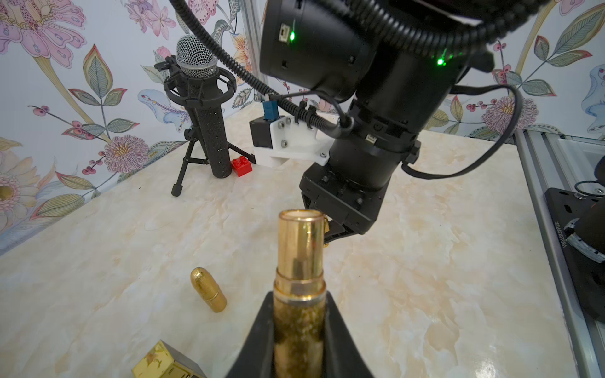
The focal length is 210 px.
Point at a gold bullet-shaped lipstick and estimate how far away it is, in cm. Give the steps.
Location: (299, 286)
Edges: (273, 293), (325, 293)
Size in the image = 325 - 273 = 52 px
Actual size ≈ 1.8 cm
Distance = focal length * actual size / size in the image = 210 * 1.8 / 52 = 7.3 cm
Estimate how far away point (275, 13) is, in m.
0.104
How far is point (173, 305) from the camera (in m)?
0.263
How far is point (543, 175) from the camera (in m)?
0.372
